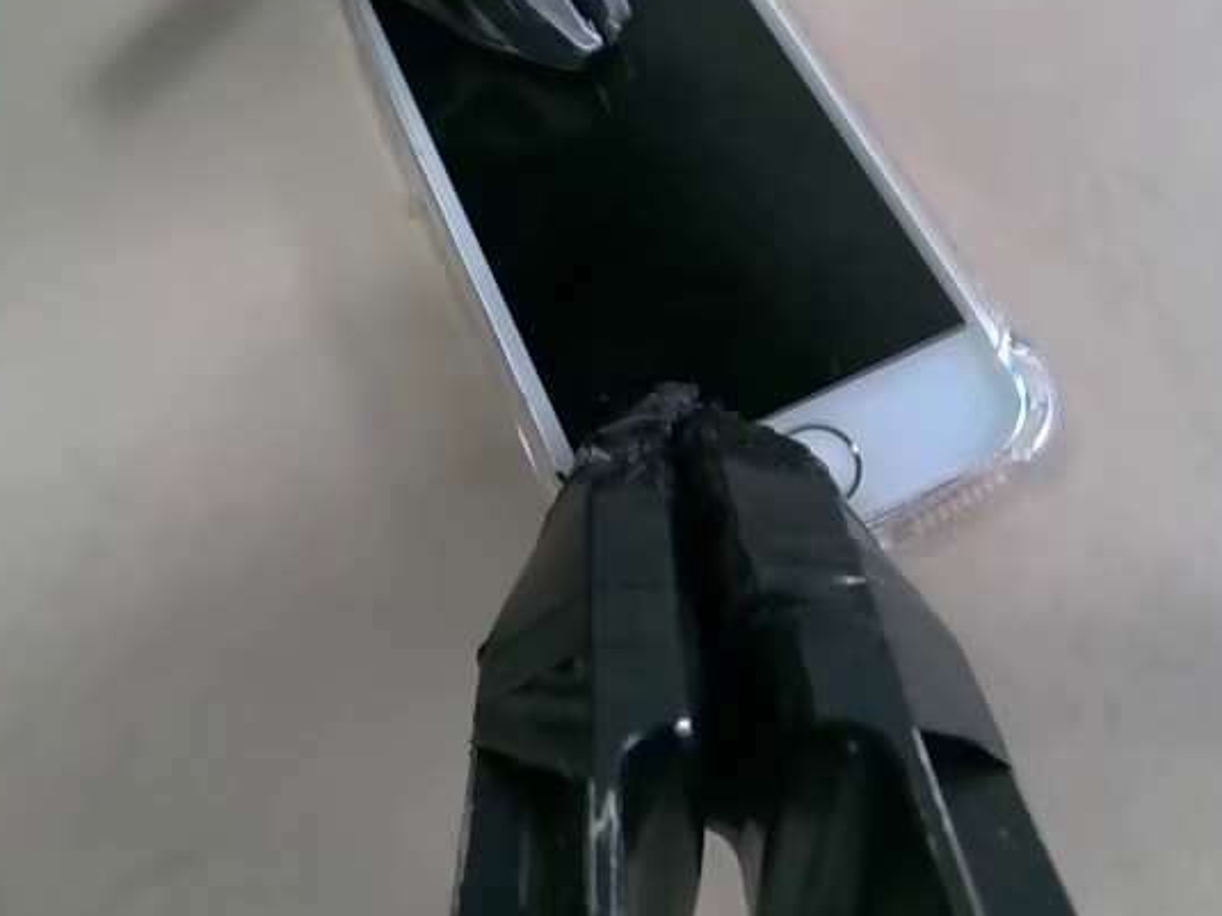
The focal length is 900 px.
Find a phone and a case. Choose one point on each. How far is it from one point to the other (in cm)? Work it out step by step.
Phone: pixel (674, 213), depth ≈ 11.9 cm
Case: pixel (432, 193), depth ≈ 12.7 cm
Difference in the image plane ≈ 3.4 cm
Depth difference = 12.7 - 11.9 = 0.8 cm
Total distance = √(difference in the image plane² + depth difference²) = √(3.4² + 0.8²) = 3.5 cm
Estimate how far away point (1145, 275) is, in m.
0.118
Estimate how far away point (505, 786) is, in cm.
5.7
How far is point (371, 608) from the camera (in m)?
0.116
